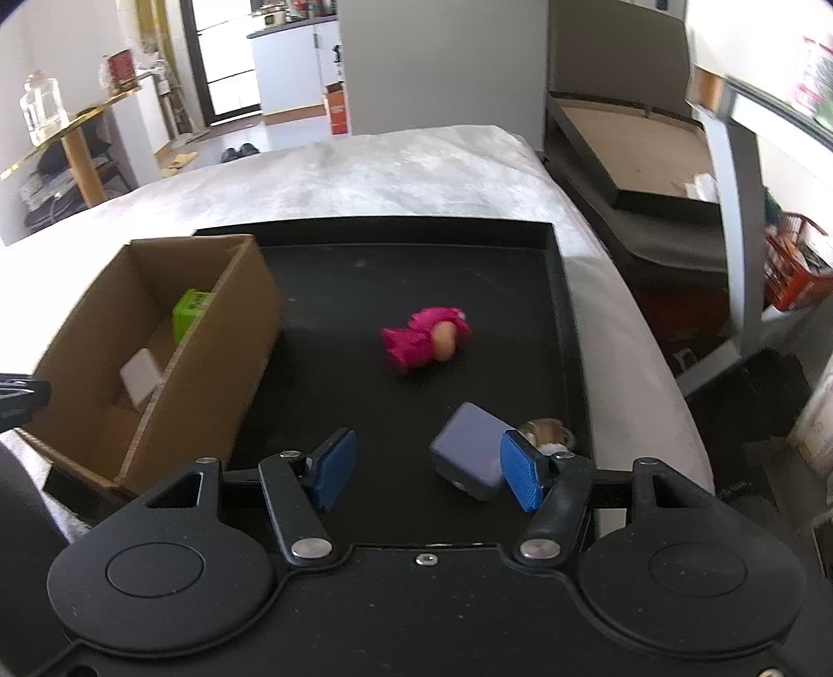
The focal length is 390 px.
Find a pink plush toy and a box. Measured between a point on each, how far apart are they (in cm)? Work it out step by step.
Pink plush toy: pixel (432, 335), depth ≈ 24.8 cm
Box: pixel (137, 304), depth ≈ 25.8 cm
Gap in the image plane ≈ 24.8 cm
Depth gap = 25.8 − 24.8 = 1.0 cm
Distance = √(gap in the image plane² + depth gap²) = √(24.8² + 1.0²) = 24.8 cm
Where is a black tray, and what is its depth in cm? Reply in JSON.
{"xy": [354, 276], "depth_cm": 32.6}
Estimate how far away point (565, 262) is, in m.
0.329
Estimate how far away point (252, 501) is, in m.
0.082
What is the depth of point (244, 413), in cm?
22.1
